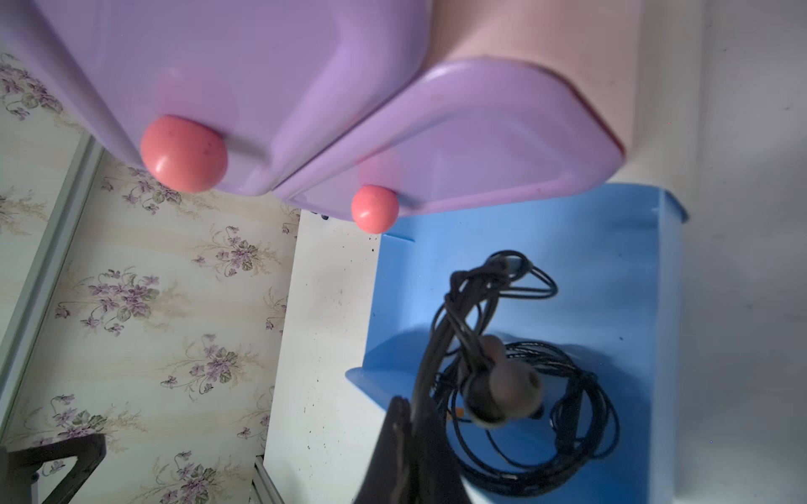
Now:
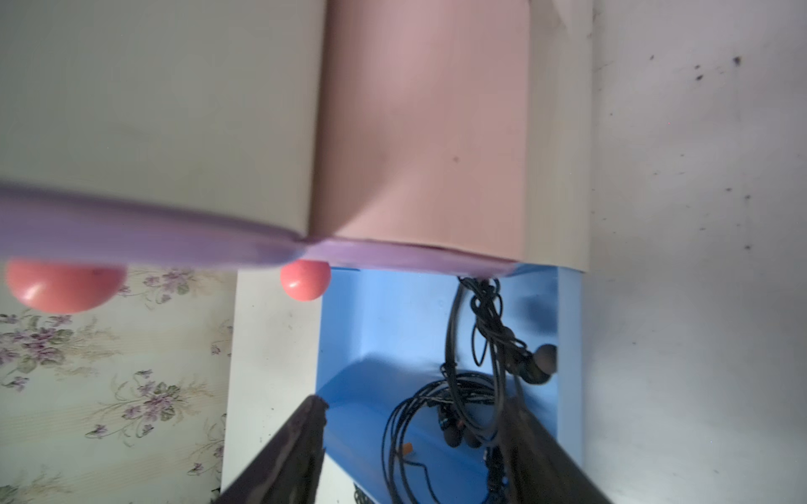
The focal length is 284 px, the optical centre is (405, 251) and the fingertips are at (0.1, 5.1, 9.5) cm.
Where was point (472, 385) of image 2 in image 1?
[538, 354]
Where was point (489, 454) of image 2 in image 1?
[557, 416]
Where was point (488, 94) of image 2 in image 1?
out of view
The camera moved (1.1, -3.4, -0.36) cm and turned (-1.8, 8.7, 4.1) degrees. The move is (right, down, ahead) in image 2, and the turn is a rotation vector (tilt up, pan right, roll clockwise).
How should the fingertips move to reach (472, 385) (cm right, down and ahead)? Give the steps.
Match in image 1: (538, 354)
Lens distortion: small
With the camera's turn undone = (538, 354) rotated by (1.8, -8.7, -4.1) degrees = (494, 331)
Shift in y = 331 - 385 = -54 px
Pixels from centre = 331 - 251 = 80 px
Depth = (focal length * move down - pixels from centre * move ahead) / shift = (284 * (-3.4) - 80 * (-0.36)) / (-54) = (-965.6 - (-28.8)) / (-54) = -936.8 / (-54) = 17.3 cm
Right of the camera ≈ 4.1 cm
Down from the camera ≈ 7.7 cm
Offset = (right, down, depth) - fingertips = (4.1, 7.7, 17.3) - (0.1, 5.1, 9.5) = (4.0, 2.6, 7.8) cm
Between the fingers? no
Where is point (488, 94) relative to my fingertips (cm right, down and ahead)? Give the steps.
Match in image 1: out of view, so can't triangulate
Depth by eye ≈ 7.9 cm
Right of the camera ≈ 2.3 cm
Down from the camera ≈ -4.1 cm
Offset = (right, down, depth) - fingertips = (2.3, -4.1, 7.9) - (0.1, 5.1, 9.5) = (2.2, -9.2, -1.6) cm
Between the fingers? no
